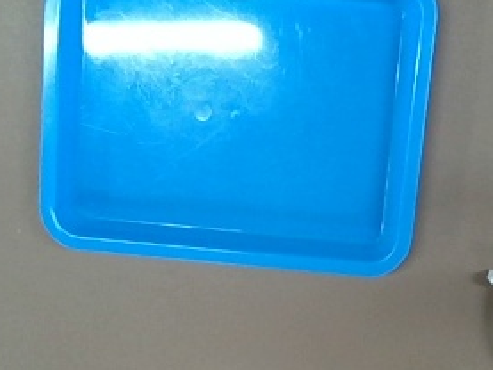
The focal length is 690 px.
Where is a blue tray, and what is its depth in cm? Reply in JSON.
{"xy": [235, 100], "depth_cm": 62.3}
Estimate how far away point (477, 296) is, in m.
0.646
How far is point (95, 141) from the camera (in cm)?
63.3
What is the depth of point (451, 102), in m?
0.617
